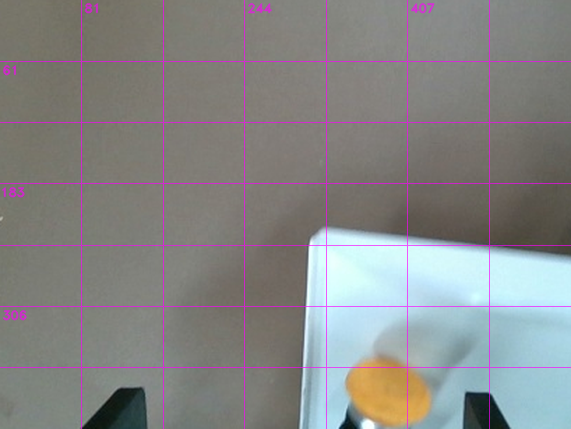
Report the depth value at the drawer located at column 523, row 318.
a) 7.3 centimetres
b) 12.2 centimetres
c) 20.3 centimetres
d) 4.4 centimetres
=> c
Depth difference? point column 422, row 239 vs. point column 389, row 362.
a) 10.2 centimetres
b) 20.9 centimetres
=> b
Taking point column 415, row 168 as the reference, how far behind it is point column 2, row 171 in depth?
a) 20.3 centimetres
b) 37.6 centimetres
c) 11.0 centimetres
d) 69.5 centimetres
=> c
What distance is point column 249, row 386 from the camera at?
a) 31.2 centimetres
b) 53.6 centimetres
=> b
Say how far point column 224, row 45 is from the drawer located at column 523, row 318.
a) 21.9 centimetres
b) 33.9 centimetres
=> b
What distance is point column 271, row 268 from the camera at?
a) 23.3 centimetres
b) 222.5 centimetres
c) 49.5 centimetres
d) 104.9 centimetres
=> c
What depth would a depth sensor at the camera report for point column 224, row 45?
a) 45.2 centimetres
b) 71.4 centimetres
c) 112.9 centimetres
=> a
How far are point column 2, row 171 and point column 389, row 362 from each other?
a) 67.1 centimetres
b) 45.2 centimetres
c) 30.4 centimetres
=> b
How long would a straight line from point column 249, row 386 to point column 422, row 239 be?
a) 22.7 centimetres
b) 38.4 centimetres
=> a
